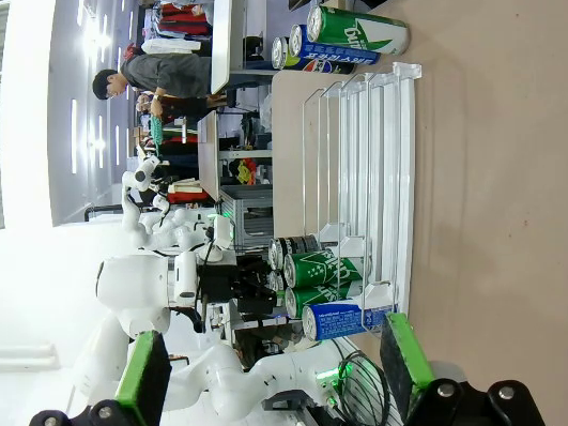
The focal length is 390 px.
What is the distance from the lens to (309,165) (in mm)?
874

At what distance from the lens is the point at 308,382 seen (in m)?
1.046

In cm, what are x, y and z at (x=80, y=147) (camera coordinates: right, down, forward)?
(-249.1, -82.3, 429.3)

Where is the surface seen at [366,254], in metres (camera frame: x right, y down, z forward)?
(0.129, 0.064, 0.598)

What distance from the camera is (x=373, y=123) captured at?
586 millimetres

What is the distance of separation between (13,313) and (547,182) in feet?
14.863

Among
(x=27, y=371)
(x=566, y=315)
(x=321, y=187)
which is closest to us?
(x=566, y=315)

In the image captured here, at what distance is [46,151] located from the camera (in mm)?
3304

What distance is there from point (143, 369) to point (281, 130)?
980 millimetres

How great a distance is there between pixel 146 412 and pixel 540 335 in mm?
360

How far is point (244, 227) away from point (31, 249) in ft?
7.824

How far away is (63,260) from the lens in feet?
11.589

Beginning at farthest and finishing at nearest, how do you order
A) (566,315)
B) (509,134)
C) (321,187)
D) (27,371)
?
(27,371) > (321,187) > (509,134) > (566,315)

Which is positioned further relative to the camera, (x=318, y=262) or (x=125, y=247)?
(x=125, y=247)

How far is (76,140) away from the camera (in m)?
4.136

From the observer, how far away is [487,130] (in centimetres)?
37.1

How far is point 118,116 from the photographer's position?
5865mm

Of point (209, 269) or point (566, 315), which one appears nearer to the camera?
point (566, 315)

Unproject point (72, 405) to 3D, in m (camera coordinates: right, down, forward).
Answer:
(-2.094, 1.859, 3.097)

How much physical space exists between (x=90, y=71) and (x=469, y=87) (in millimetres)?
5095

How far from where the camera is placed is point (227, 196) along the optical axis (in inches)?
109.48

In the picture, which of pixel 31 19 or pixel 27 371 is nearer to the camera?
pixel 31 19

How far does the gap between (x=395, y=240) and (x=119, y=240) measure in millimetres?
3673
